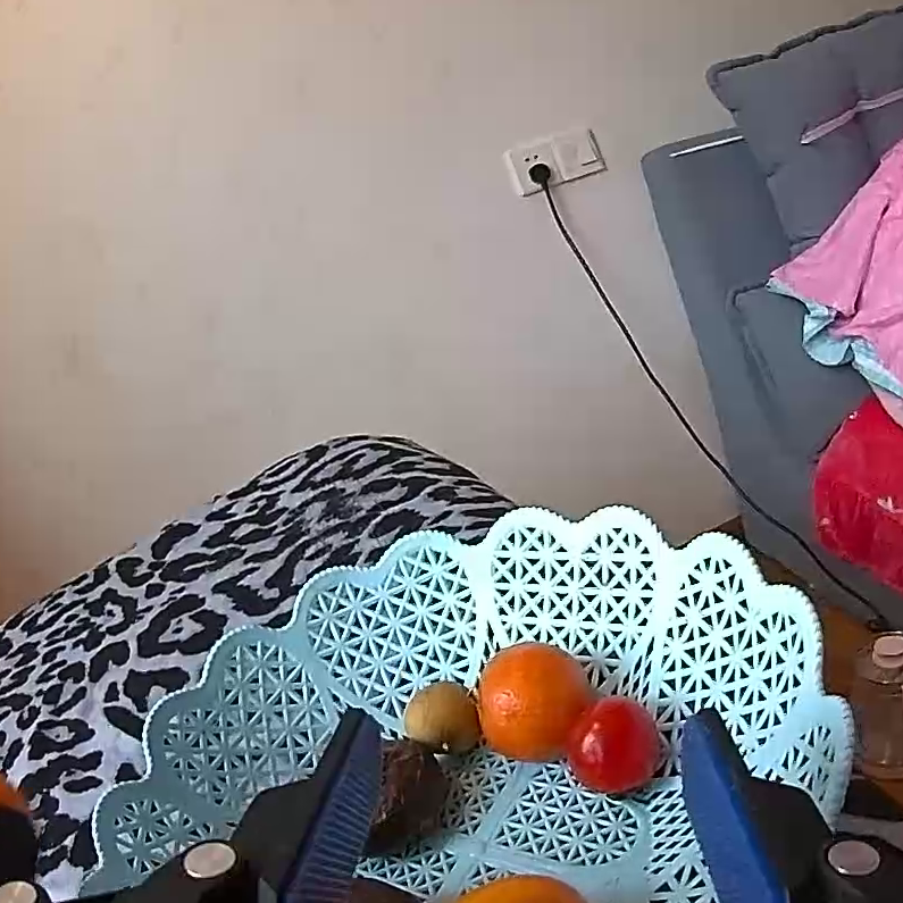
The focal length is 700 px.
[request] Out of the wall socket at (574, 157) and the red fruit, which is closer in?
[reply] red fruit
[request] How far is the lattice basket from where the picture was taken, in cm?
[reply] 21.5
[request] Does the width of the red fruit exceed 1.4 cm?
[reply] Yes
